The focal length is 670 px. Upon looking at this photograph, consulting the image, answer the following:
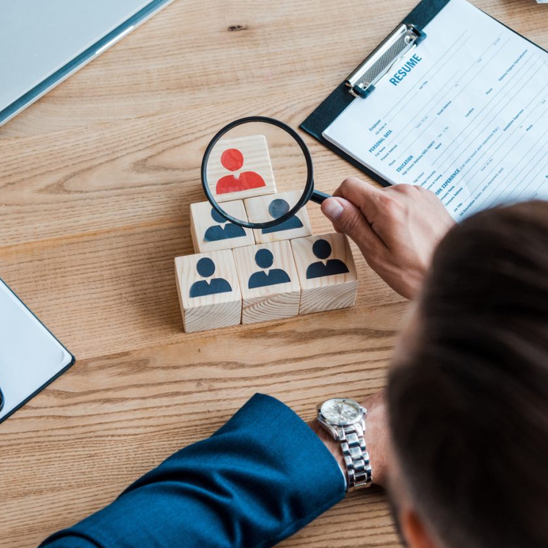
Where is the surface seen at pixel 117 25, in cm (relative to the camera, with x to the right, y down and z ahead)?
(-24, -38, 102)

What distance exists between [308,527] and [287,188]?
17.7 inches

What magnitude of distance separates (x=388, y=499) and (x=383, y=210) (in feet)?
1.22

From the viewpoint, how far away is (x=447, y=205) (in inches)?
38.7

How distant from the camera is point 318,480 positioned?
0.80 m

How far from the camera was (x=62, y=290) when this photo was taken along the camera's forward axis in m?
0.91

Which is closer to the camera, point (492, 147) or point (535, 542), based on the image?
point (535, 542)

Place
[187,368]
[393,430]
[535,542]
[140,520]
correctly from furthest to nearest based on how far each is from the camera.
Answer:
[187,368] > [140,520] > [393,430] > [535,542]

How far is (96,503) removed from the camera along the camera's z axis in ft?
2.72

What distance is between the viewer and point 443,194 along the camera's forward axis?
987 millimetres

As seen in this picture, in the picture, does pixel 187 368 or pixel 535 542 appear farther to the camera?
pixel 187 368

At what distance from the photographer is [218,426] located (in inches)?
34.3

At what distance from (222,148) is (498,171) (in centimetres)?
41

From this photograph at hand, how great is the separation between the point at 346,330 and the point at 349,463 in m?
0.18

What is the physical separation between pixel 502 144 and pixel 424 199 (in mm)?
177

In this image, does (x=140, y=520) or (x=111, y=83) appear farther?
(x=111, y=83)

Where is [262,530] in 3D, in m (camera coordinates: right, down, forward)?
(-0.01, 0.29, 0.77)

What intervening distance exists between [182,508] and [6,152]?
57cm

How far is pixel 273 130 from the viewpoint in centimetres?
95

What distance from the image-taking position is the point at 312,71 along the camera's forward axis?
1.05m

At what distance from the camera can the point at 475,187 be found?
0.99 m

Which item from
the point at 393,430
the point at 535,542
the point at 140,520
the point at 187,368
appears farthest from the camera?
the point at 187,368

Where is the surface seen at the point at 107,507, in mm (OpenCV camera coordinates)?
(-193, 271, 779)
